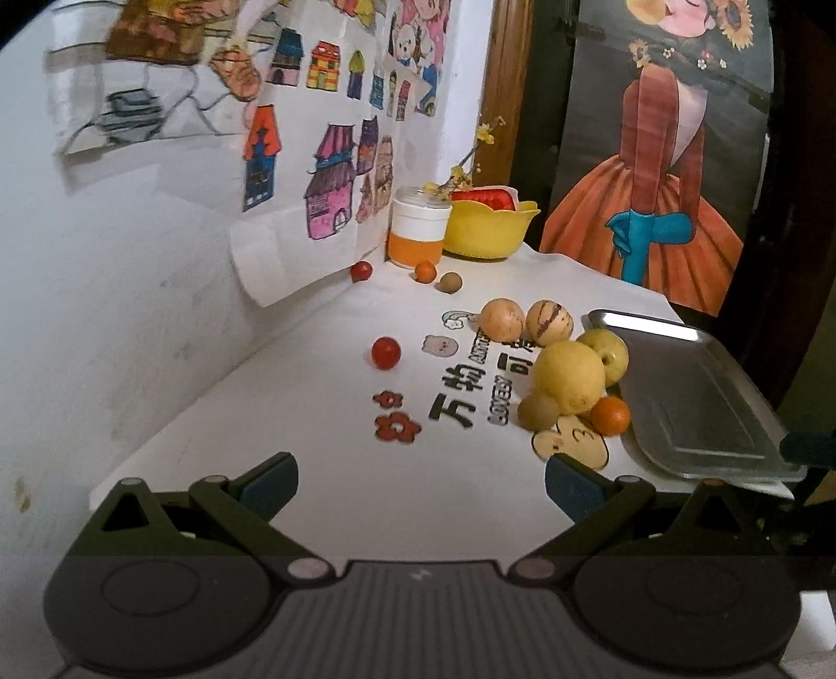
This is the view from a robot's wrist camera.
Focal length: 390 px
### To approach the big yellow fruit at (567, 376) from the side away from the white-and-orange jar, do I come in from the right or left, in the camera view?
Right

### After applying np.flipud to the image, which would appear lower, the white-and-orange jar or the brown kiwi-like fruit at (538, 410)?
The white-and-orange jar

### If my eyes are on the white-and-orange jar and I'm where the camera is, should I glance left or right to spot the green-yellow apple?
Right

### If you could just squeeze the white-and-orange jar through an opening, would the brown kiwi-like fruit at (538, 410) make it through that same opening?
Yes

### If this photo were rotated a quarter turn anticlockwise, which part would the big yellow fruit at (567, 376) end up in, bottom or top?
Top

### In a nearest-first ordering of the brown kiwi-like fruit at (538, 410) and the white-and-orange jar by distance from the camera, would placing the white-and-orange jar second be correct or wrong?
Correct

